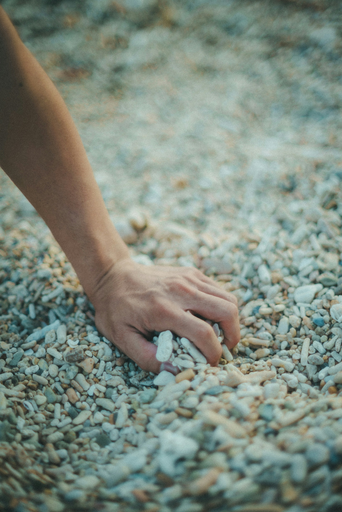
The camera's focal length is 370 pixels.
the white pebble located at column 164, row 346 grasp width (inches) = 0.5
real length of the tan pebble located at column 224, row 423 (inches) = 1.3
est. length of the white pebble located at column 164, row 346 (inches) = 1.0
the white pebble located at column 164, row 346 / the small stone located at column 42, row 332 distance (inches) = 5.1
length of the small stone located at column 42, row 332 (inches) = 1.5
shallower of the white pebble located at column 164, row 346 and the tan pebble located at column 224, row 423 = tan pebble
